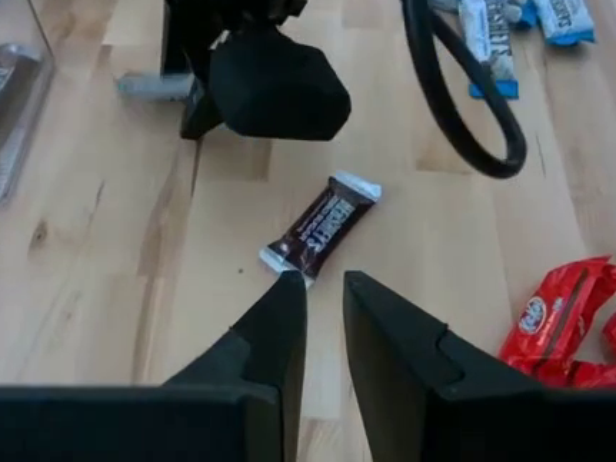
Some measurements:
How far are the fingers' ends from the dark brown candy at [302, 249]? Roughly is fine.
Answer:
approximately 5 inches
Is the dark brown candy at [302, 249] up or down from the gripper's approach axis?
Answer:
down
